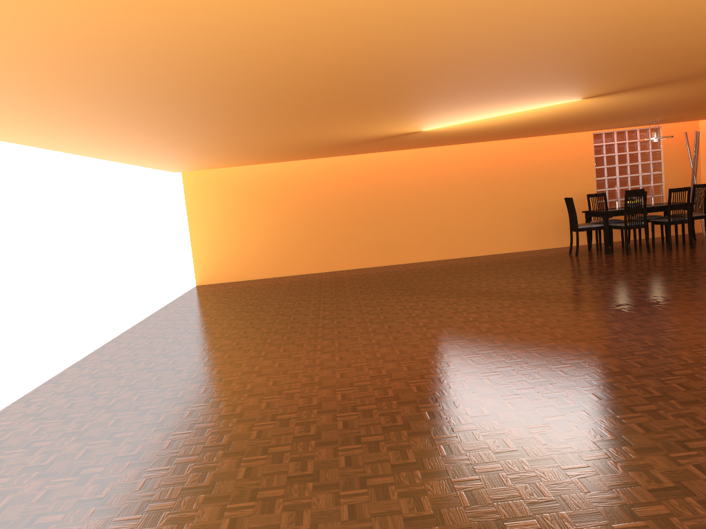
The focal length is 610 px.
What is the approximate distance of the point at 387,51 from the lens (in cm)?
270

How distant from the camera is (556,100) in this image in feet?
16.5

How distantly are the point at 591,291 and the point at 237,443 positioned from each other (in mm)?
4043

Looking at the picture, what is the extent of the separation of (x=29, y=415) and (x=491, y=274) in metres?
5.31

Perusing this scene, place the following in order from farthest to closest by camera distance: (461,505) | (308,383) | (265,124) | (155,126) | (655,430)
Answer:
(265,124), (155,126), (308,383), (655,430), (461,505)

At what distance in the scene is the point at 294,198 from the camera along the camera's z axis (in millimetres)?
9340

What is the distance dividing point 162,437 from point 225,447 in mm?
420

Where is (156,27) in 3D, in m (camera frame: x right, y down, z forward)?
(-0.65, -0.79, 2.03)

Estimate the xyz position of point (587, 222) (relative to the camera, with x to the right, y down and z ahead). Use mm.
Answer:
(3334, -604, 8708)

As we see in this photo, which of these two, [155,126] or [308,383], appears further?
[155,126]

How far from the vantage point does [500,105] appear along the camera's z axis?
196 inches

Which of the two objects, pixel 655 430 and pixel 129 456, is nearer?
pixel 655 430

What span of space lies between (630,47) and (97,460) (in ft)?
10.9

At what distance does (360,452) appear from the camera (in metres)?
2.63

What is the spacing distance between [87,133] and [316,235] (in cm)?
539

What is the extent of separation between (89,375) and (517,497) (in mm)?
3444

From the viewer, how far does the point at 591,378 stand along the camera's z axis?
3285 millimetres

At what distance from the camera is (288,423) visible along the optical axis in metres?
3.07

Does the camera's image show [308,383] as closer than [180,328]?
Yes

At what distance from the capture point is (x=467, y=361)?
3.83 meters

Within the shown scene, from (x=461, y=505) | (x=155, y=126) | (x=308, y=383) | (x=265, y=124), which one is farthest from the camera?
(x=265, y=124)

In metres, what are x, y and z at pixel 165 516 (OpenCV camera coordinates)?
(-0.69, 0.93, 2.25)

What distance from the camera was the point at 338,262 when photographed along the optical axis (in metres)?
9.47
